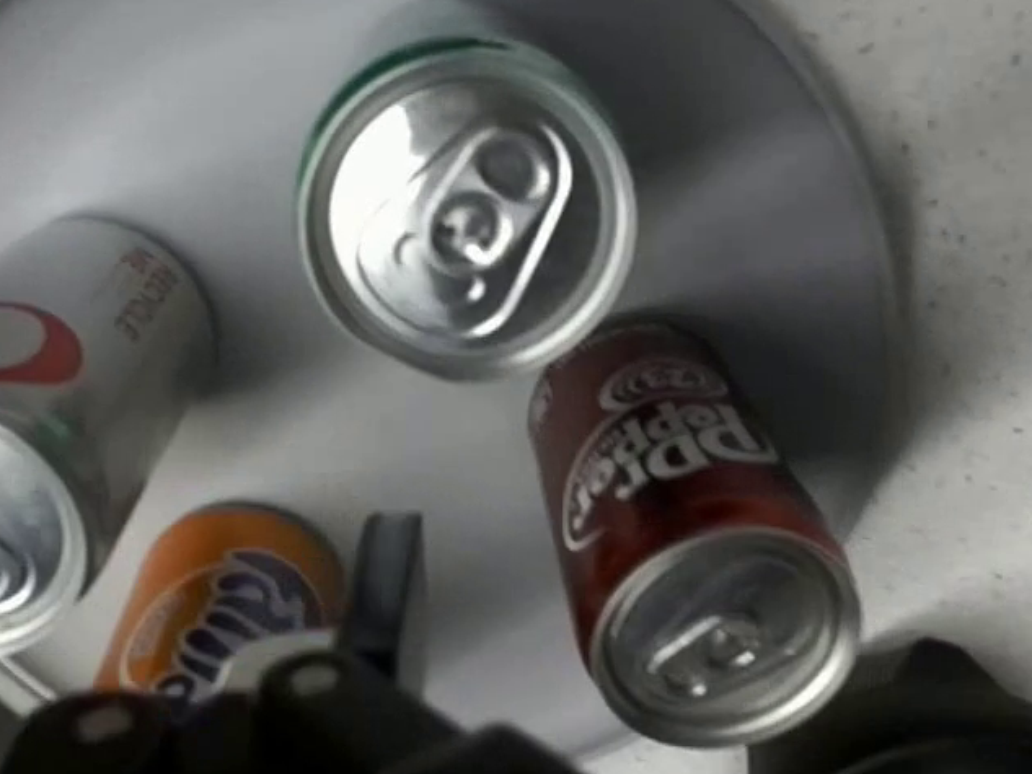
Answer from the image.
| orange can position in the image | (222, 579) |
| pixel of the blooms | blooms not found |
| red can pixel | (664, 484) |
